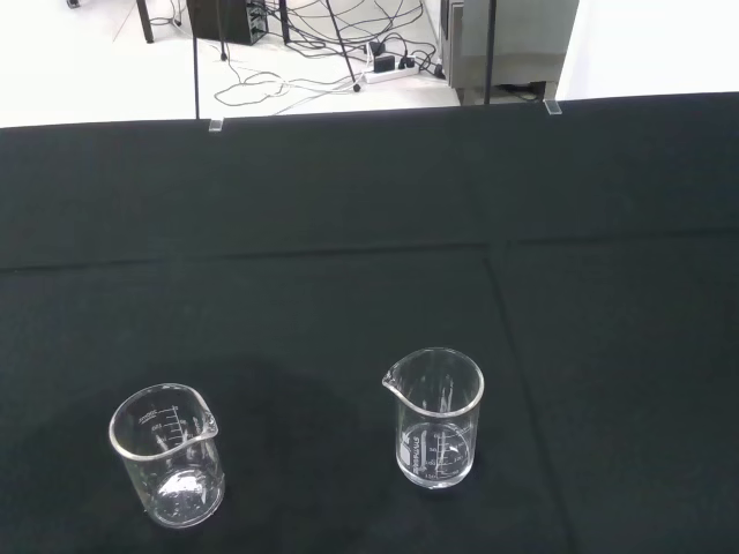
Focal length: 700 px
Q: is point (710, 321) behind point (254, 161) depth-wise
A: no
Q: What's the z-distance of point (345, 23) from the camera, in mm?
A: 3001 millimetres
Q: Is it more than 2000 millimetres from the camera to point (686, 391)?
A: no
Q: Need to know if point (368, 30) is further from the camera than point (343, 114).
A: yes
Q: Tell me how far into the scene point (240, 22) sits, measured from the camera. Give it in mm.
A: 2790 millimetres
